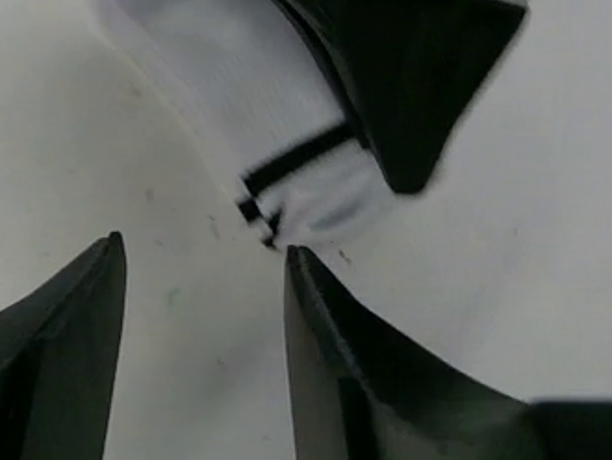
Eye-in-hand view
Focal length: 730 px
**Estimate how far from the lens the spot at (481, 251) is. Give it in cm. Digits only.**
30.3

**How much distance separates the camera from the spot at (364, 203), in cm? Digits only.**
29.4

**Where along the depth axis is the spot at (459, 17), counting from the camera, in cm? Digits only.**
23.6

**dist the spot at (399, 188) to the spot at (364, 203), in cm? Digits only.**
2.9

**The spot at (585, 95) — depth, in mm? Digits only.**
335

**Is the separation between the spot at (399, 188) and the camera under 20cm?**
No.

